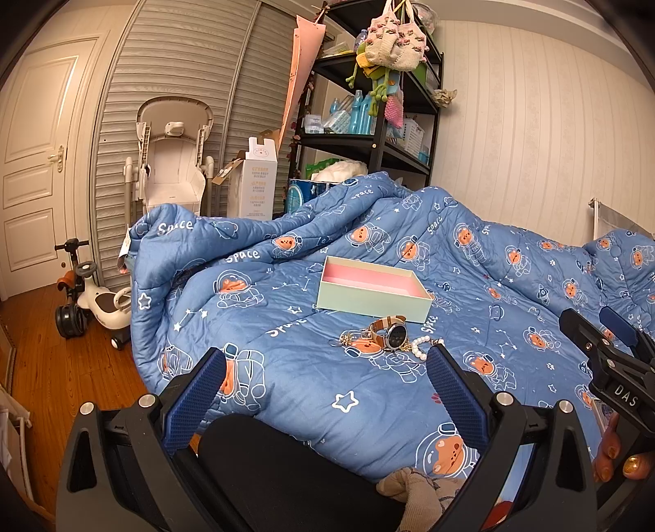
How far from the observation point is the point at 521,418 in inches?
1.97

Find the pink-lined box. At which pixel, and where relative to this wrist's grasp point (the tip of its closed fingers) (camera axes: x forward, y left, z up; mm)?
(371, 301), offset (292, -75, -9)

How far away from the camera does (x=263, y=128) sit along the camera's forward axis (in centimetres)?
165.3

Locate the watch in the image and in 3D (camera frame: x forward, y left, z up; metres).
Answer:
[389,332], at (0.341, -0.088, -0.081)

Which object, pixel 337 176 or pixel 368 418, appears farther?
pixel 337 176

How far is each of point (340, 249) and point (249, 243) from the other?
0.23 metres

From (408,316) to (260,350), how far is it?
0.27m

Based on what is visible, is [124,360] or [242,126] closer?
[124,360]

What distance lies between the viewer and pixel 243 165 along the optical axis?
0.71 m

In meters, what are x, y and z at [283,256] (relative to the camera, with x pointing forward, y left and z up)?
(0.581, 0.103, 0.044)

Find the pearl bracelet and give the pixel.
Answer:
(422,346)

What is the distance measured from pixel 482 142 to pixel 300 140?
116.1 centimetres

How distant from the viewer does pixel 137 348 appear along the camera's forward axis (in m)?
0.32

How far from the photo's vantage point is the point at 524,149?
105.7 cm

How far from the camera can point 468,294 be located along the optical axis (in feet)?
1.98

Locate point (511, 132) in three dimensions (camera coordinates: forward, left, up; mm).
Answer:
(1080, -1170, 912)

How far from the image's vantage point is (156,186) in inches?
44.36

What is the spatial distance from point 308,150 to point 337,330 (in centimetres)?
218.5

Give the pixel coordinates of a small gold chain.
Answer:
[347, 338]

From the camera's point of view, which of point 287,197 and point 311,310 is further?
point 287,197

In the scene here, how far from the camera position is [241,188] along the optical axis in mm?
748

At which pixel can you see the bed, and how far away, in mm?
(287, 381), 259 mm
